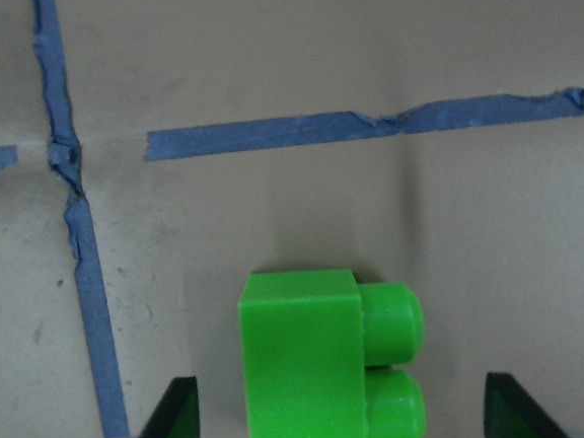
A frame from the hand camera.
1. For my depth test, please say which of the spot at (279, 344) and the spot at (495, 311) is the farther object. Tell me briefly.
I'd go with the spot at (495, 311).
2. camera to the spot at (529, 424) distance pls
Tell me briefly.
About 0.114 m from the camera.
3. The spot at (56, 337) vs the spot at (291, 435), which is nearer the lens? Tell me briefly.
The spot at (291, 435) is closest.
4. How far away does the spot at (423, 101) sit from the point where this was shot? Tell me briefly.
Close to 0.161 m.
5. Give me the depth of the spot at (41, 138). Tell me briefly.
Approximately 0.167 m.
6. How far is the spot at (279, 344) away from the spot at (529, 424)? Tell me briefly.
Looks like 0.070 m.
